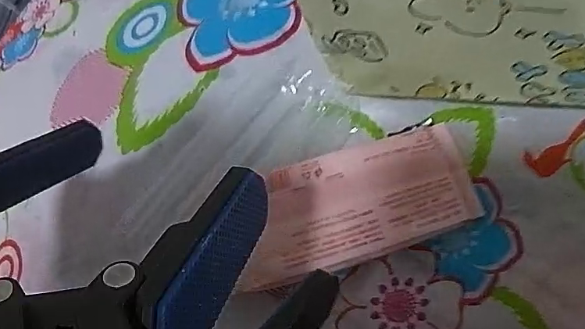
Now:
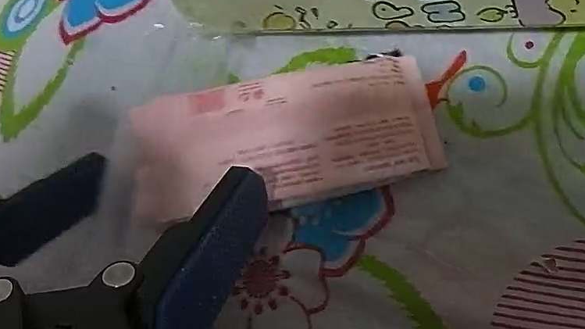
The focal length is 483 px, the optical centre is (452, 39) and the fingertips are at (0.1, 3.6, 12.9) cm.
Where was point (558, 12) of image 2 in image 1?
out of view
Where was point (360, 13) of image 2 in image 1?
[508, 90]
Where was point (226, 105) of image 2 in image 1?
[384, 156]
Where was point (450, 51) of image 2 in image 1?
[574, 120]
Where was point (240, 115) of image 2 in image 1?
[395, 166]
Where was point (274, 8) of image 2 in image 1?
[431, 80]
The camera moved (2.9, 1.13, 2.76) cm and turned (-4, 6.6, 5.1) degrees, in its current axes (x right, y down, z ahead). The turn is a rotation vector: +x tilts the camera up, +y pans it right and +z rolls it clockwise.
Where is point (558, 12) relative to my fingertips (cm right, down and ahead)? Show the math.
Same point in image 1: out of view, so can't triangulate
Depth by eye ~ 14.6 cm
Right of the camera = (x - centre x) * depth / focal length = (558 - 452) * 14.6 / 483 = 3.2 cm
Down from the camera = (y - centre y) * depth / focal length = (12 - 39) * 14.6 / 483 = -0.8 cm
From the fingertips = (right, down, depth) - fingertips = (3.2, -0.8, 14.6) - (0.1, 3.6, 12.9) = (3.1, -4.4, 1.7) cm
Would the fingertips close on that exact spot? no
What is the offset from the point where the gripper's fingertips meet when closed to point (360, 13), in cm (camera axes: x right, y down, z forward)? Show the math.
Same point in image 1: (508, 90)
Lens distortion: small
Without the rotation = (508, 90) rotated by (4, -6.6, -5.1) degrees = (455, 53)
Shift in x = 455 - 360 = 95 px
Pixels from centre = 455 - 452 = 3 px
Depth = (focal length * move right - pixels from centre * move ahead) / shift = (483 * 2.9 - 3 * 2.76) / 95 = (1400.7 - 8.28) / 95 = 1392.42 / 95 = 14.7 cm
Right of the camera = (x - centre x) * depth / focal length = (360 - 452) * 14.7 / 483 = -2.8 cm
Down from the camera = (y - centre y) * depth / focal length = (13 - 39) * 14.7 / 483 = -0.8 cm
From the fingertips = (right, down, depth) - fingertips = (-2.8, -0.8, 14.7) - (0.1, 3.6, 12.9) = (-2.9, -4.4, 1.8) cm
Would the fingertips close on that exact spot? no
